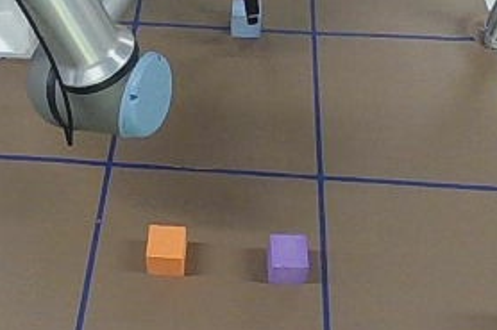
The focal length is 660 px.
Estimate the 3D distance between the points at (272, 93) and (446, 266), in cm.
48.1
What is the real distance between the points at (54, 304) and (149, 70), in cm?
44.2
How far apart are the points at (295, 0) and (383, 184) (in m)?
0.53
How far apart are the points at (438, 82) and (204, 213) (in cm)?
58.5
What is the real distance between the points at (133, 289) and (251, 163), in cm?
34.0
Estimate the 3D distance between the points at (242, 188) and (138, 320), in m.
0.32
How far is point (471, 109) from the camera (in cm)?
132.7
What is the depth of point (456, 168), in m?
1.25
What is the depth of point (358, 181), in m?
1.23
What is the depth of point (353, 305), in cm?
108.6
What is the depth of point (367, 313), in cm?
107.3
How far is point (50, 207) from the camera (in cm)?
118.9
